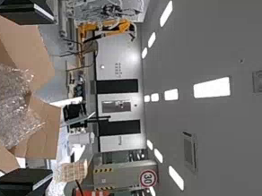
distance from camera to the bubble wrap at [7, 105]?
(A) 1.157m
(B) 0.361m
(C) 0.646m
B
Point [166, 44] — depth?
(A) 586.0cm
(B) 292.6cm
A
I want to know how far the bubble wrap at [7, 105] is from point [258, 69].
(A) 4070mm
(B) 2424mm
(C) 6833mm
B
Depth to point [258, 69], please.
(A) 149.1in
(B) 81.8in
B
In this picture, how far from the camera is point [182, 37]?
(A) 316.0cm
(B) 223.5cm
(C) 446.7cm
C
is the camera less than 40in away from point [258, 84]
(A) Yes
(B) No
B
